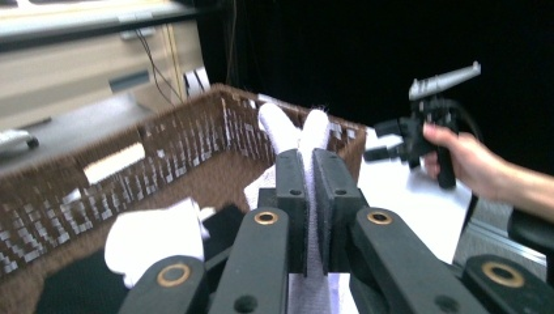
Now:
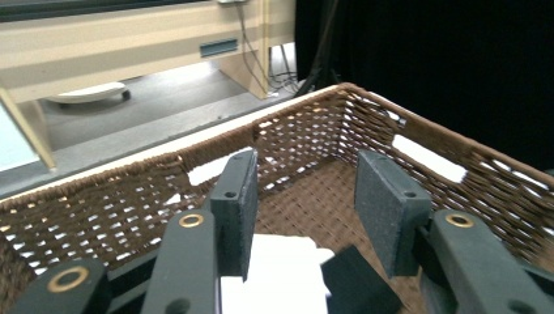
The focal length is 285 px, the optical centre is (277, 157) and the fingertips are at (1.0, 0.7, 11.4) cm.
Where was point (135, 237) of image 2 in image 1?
[40, 236]
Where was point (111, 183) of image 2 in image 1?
[8, 187]
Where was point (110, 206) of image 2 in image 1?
[11, 207]
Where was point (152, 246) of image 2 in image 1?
[63, 244]
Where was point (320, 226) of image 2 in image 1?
[211, 199]
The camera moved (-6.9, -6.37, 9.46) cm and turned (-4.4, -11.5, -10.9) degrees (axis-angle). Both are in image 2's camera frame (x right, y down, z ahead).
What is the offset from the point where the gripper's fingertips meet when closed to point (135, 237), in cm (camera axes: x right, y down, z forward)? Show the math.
Same point in image 1: (40, 236)
Lens distortion: small
Corrected for the turn = (40, 236) rotated by (4.4, 11.5, 10.9) degrees = (119, 170)
Parallax in y = 170 - 237 = -67 px
Pixels from centre = 170 - 157 = 13 px
Depth = (focal length * move down - pixels from centre * move ahead) / parallax = (285 * (-6.37) - 13 * 9.46) / (-67) = (-1815.45 - 122.98) / (-67) = -1938.43 / (-67) = 28.9 cm
Right of the camera ≈ -14.5 cm
Down from the camera ≈ 8.2 cm
Offset = (right, down, depth) - fingertips = (-14.5, 8.2, 28.9) - (1.0, 0.7, 11.4) = (-15.5, 7.5, 17.5) cm
Between the fingers? no
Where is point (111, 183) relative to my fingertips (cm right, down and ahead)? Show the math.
Same point in image 1: (8, 187)
Lens distortion: small
Corrected for the turn = (8, 187) rotated by (4.4, 11.5, 10.9) degrees = (101, 123)
Parallax in y = 123 - 183 = -60 px
Pixels from centre = 123 - 157 = -34 px
Depth = (focal length * move down - pixels from centre * move ahead) / parallax = (285 * (-6.37) - (-34) * 9.46) / (-60) = (-1815.45 - (-321.64)) / (-60) = -1493.81 / (-60) = 24.9 cm
Right of the camera ≈ -14.6 cm
Down from the camera ≈ 2.4 cm
Offset = (right, down, depth) - fingertips = (-14.6, 2.4, 24.9) - (1.0, 0.7, 11.4) = (-15.6, 1.7, 13.5) cm
Between the fingers? no
